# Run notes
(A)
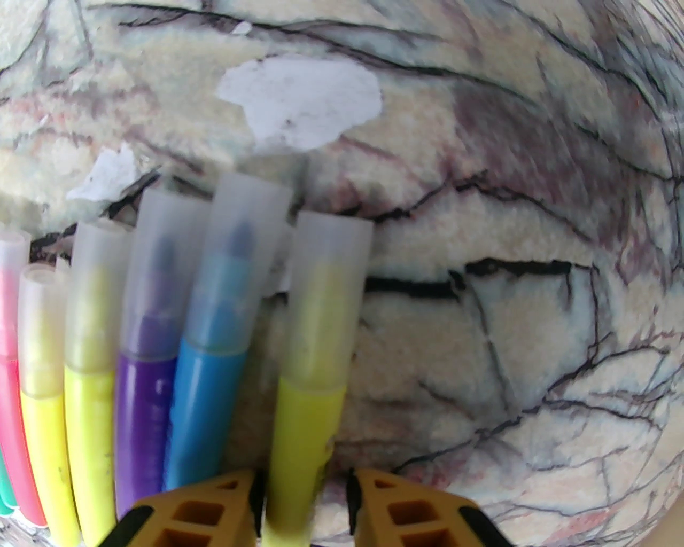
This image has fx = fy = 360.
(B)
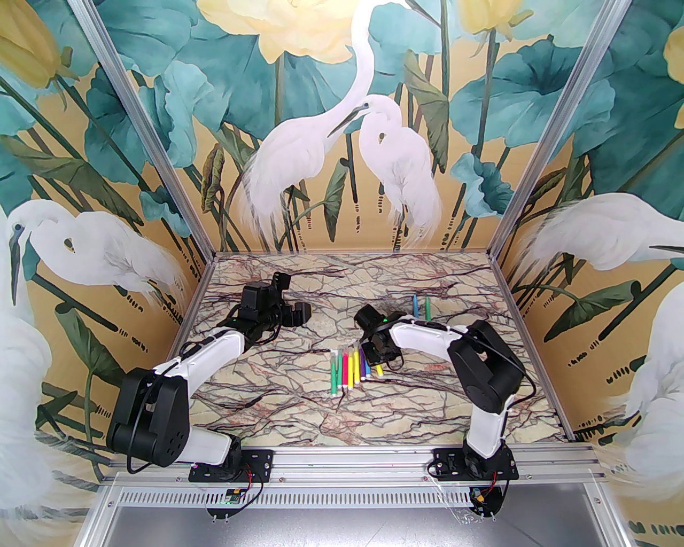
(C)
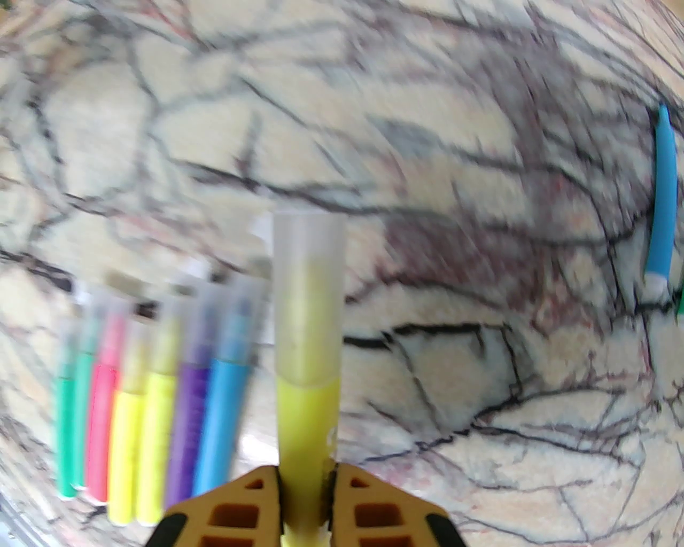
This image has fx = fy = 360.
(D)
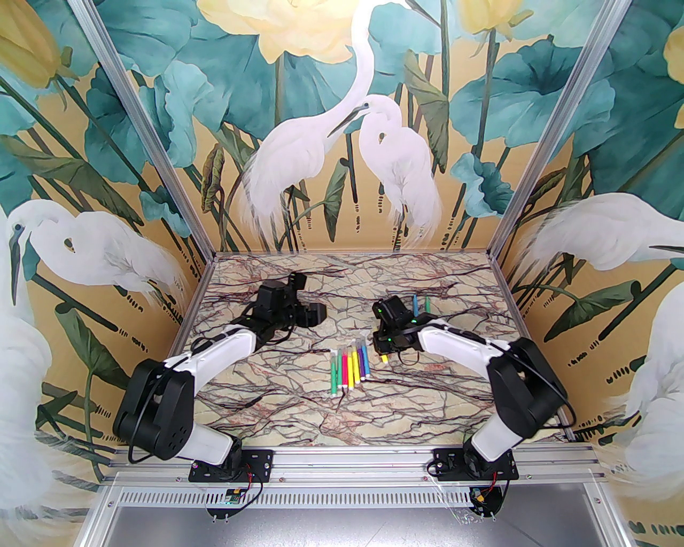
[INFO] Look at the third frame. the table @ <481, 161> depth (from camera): 13 centimeters
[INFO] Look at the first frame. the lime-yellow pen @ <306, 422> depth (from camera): 7 centimeters
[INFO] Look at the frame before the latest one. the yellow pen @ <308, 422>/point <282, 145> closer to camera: the yellow pen @ <308, 422>
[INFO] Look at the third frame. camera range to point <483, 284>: 13 centimeters
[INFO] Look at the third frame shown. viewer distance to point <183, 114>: 16 centimeters
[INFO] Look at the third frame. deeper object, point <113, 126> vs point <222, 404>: point <113, 126>
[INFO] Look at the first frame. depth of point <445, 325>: 8 centimeters
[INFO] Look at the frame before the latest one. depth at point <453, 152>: 14 centimeters
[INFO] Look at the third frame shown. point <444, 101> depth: 14 centimeters
